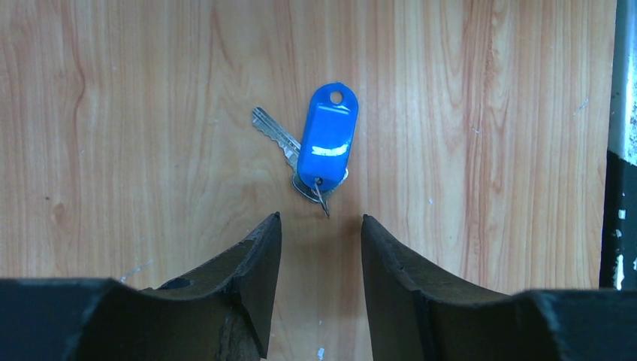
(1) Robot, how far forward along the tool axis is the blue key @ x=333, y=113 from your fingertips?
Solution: Approximately 3.7 cm
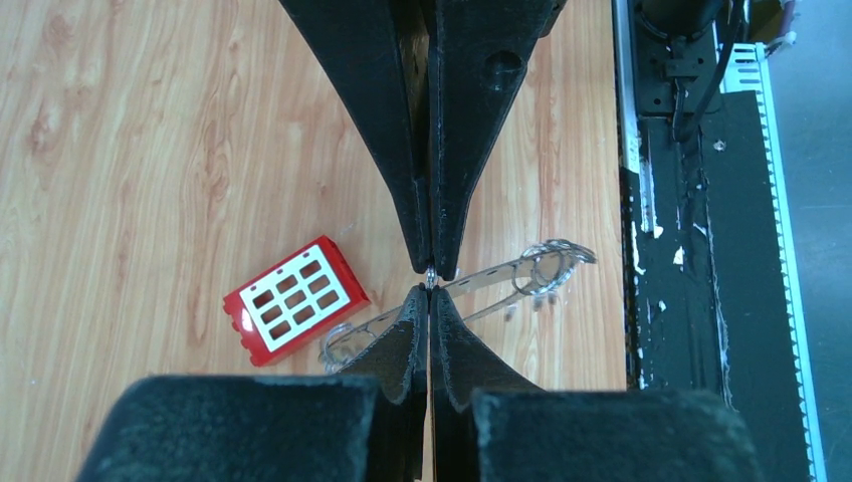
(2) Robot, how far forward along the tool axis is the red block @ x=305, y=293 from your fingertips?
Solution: Approximately 10.3 cm
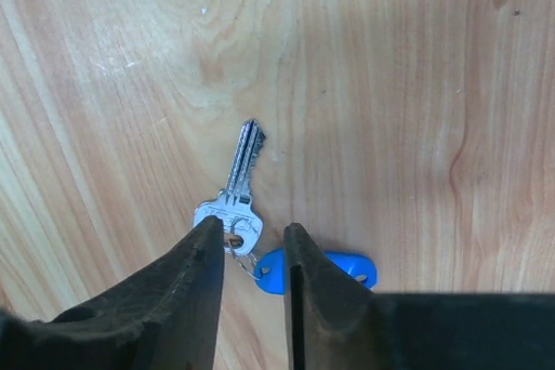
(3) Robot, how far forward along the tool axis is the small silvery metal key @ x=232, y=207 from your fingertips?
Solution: Approximately 1.5 cm
